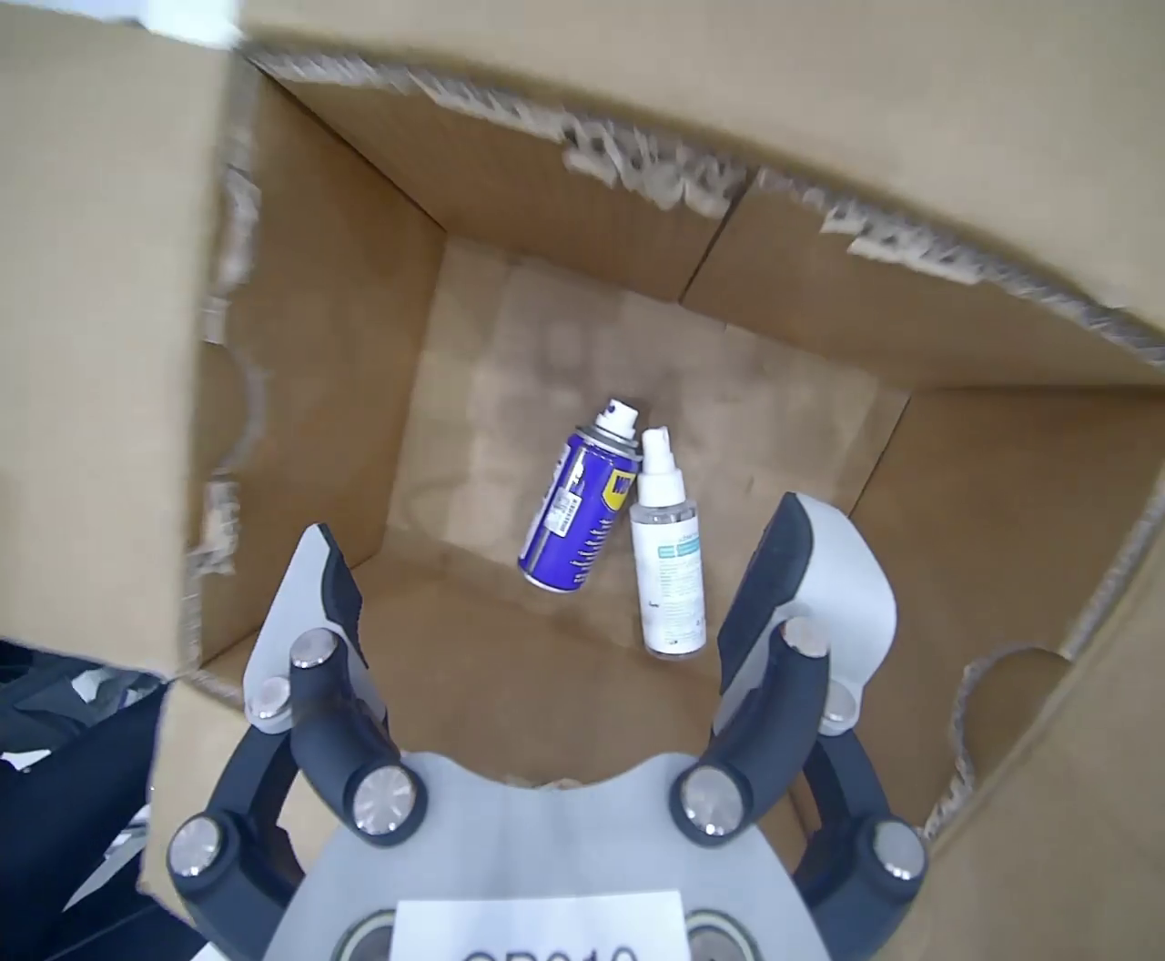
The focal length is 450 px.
Prompt: Now find how far the blue spray can at [582, 501] is from the white spray bottle at [669, 565]. No need to be exact. Tell me briefly.
Response: Roughly 6 cm.

Prompt: Check whether the width of the white spray bottle is under 8.4 cm.
Response: yes

Prompt: What's your best estimate of how long the white spray bottle is? No need to be exact. Tell me briefly.
Response: Looks like 14 cm.

Prompt: Please report the distance between the lens and the blue spray can. No need to be exact. Answer in a sentence.
Response: The blue spray can sits about 25 cm away.

Prompt: How far from the camera would you say the white spray bottle is? No need to be exact. Tell me briefly.
Response: Looks like 25 cm.

